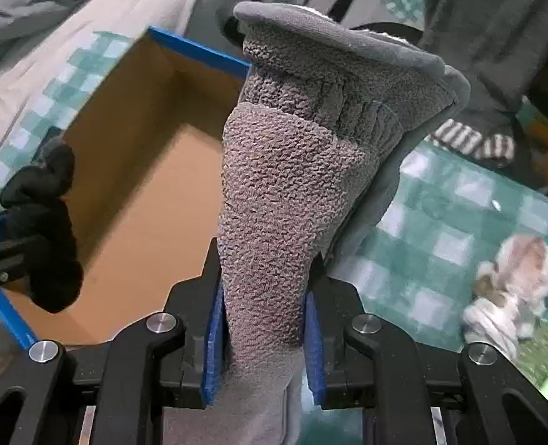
Question: Which sits closer to the camera, point column 504, row 71 or point column 255, row 341, in this frame?
(1) point column 504, row 71
(2) point column 255, row 341
Answer: (2) point column 255, row 341

Question: nearer the camera? the nubbly grey fleece sock near column 286, row 201 or point column 170, row 29
(1) point column 170, row 29
(2) the nubbly grey fleece sock near column 286, row 201
Answer: (2) the nubbly grey fleece sock near column 286, row 201

Question: From this vantage point, how far off is point column 185, row 58?
(1) 34.0 centimetres
(2) 151.2 centimetres
(3) 55.9 centimetres
(4) 91.9 centimetres
Answer: (1) 34.0 centimetres

Question: What's the distance to point column 365, row 93 from the camera position?
(1) 9.8 centimetres
(2) 5.3 centimetres
(3) 18.3 centimetres
Answer: (1) 9.8 centimetres

Question: I need to know which is nearer the camera, point column 201, row 248 or point column 257, row 131.
(1) point column 201, row 248
(2) point column 257, row 131
Answer: (2) point column 257, row 131

